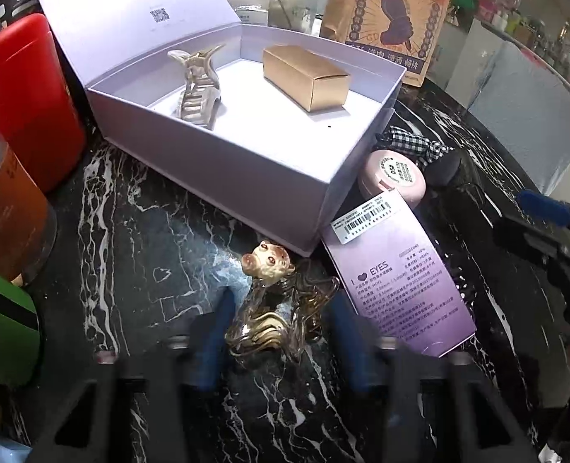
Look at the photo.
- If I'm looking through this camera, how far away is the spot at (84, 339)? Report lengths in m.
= 0.102
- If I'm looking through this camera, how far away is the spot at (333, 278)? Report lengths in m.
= 0.129
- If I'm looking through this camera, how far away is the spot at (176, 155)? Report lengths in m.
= 0.141
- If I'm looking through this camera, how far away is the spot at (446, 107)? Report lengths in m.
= 0.299
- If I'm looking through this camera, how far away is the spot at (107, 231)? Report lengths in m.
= 0.141
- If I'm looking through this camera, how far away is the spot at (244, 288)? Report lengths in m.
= 0.133
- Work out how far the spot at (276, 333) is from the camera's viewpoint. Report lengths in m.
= 0.098
